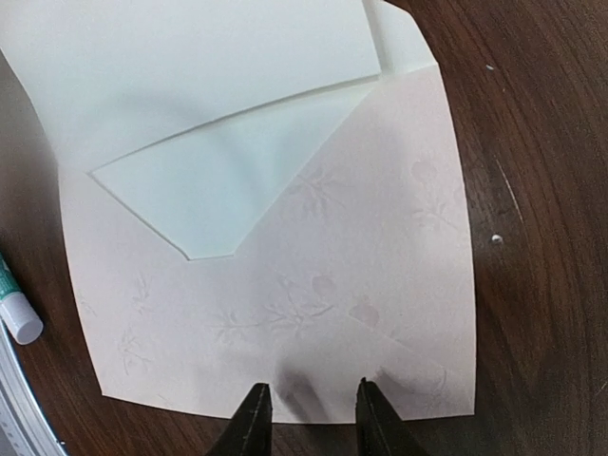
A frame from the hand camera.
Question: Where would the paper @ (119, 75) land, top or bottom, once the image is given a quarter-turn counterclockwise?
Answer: bottom

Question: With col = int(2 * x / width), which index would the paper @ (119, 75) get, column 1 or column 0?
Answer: column 0

